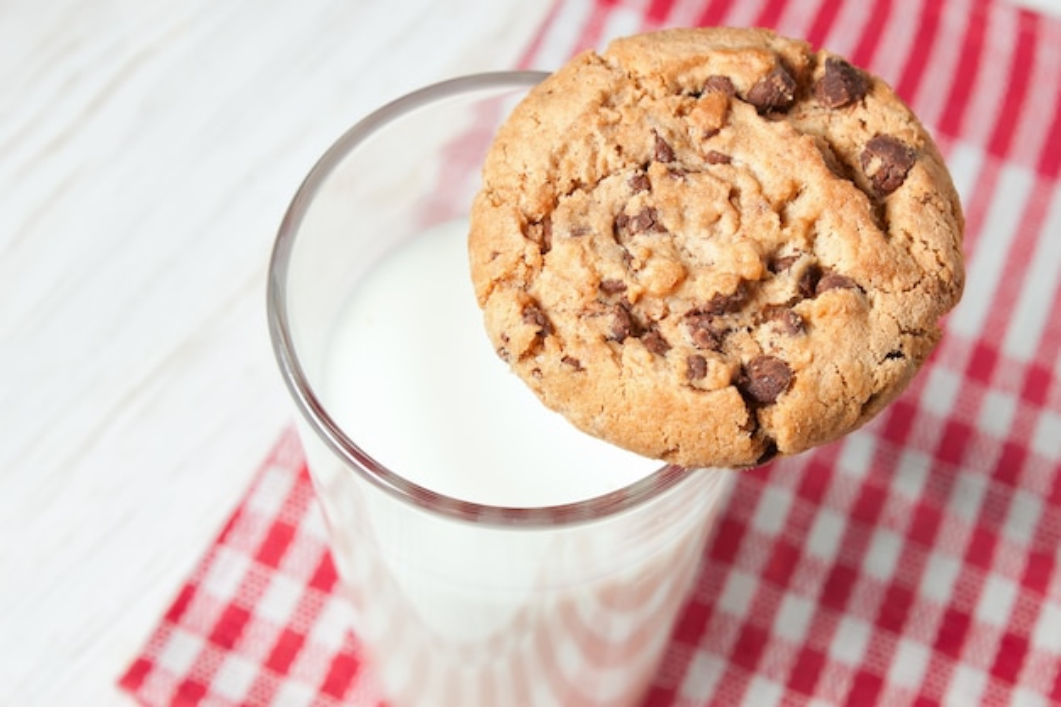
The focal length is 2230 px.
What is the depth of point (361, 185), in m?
0.382
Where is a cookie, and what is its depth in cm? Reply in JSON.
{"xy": [716, 246], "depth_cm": 33.2}
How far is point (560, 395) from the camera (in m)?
0.319
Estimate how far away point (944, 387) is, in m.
0.476
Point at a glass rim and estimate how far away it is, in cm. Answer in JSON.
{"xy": [321, 411], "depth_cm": 35.1}
